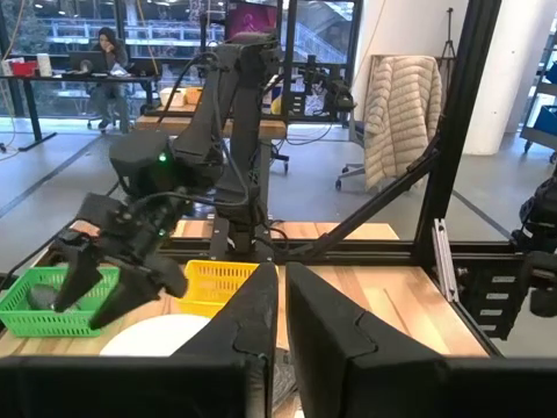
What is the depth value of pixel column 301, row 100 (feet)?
About 7.3ft

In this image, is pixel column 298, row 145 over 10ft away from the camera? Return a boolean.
True

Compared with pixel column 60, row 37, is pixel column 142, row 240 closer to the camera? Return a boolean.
True

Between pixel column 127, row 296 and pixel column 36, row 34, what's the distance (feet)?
About 15.3ft

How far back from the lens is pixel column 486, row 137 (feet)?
About 13.8ft

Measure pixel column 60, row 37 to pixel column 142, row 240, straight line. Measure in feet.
About 14.7ft

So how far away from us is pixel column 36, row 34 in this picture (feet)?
About 12.6ft

